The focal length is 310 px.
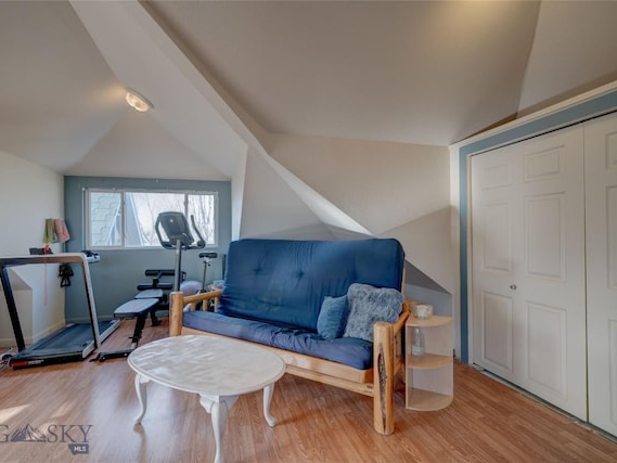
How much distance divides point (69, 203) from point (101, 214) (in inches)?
14.4

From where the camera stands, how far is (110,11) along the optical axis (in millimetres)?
1809

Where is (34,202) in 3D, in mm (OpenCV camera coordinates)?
(-2977, -318, 3319)

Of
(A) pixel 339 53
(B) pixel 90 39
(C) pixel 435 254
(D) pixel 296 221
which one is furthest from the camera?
(D) pixel 296 221

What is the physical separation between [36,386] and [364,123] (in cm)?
318

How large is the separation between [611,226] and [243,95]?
2339mm

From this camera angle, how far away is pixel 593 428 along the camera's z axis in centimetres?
176

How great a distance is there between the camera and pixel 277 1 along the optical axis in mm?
1491

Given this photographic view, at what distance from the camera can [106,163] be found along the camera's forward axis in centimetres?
392

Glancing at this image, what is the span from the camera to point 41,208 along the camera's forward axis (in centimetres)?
347

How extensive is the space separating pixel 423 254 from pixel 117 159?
3833mm

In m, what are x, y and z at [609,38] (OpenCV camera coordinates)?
(1.53, -0.98, 1.55)

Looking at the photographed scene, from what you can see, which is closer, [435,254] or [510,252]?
[510,252]

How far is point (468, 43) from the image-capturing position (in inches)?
66.4

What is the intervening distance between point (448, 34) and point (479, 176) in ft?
4.00

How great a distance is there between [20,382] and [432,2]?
3.76 m

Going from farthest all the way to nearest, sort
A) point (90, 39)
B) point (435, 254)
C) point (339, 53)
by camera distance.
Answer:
point (435, 254)
point (90, 39)
point (339, 53)

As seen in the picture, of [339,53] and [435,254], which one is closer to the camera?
[339,53]

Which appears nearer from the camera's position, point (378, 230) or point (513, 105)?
point (513, 105)

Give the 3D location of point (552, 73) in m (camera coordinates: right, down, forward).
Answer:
(1.46, -0.95, 1.83)

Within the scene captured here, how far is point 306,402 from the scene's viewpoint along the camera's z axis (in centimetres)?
210

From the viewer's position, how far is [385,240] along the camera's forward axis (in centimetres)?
239

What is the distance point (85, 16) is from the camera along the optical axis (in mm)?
1875
